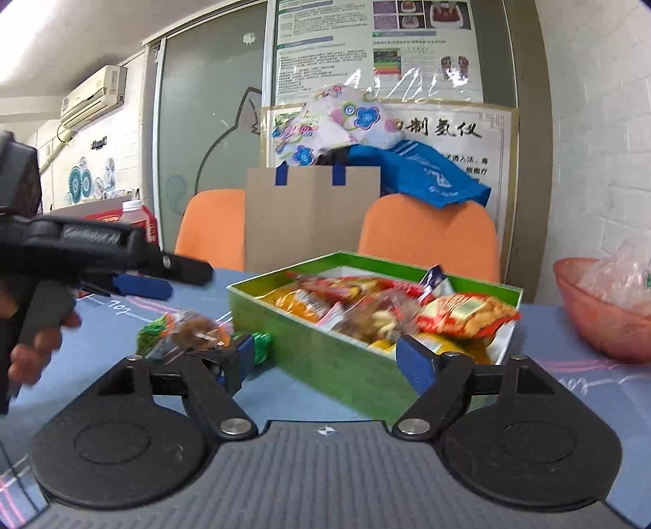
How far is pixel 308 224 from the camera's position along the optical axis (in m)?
0.84

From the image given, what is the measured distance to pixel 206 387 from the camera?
0.07 metres

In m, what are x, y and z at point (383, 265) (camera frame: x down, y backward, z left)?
(0.001, -0.405, -0.071)

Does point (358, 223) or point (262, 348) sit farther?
point (358, 223)

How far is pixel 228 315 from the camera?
38.6cm

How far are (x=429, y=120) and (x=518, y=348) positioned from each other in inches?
32.04

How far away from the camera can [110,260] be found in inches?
5.17

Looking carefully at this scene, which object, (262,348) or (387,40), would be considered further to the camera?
(387,40)

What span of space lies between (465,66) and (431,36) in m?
0.16

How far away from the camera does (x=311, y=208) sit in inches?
32.72

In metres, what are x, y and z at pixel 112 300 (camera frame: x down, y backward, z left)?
(0.059, -0.401, 0.358)

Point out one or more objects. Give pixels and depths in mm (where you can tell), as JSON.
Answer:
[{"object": "cardboard bag", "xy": [309, 220], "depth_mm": 837}, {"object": "green box", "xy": [309, 346], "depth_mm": 234}, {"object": "red cracker packet", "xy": [464, 315], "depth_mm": 221}, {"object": "pink bowl", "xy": [602, 322]}]

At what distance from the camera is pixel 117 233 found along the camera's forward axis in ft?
0.43

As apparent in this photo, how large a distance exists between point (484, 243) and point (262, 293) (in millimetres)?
525

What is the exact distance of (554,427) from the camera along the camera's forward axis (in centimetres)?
4.5

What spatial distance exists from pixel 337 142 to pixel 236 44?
754 mm

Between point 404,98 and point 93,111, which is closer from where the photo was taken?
point 404,98

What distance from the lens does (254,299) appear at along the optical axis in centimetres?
27.6
